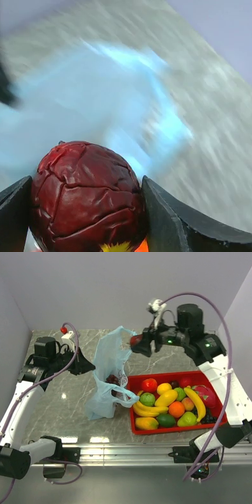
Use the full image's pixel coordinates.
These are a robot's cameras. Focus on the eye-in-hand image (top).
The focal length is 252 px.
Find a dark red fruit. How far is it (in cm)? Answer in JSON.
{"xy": [87, 205], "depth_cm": 11.1}
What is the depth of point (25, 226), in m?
0.128
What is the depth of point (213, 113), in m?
0.572
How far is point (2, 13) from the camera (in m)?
0.682
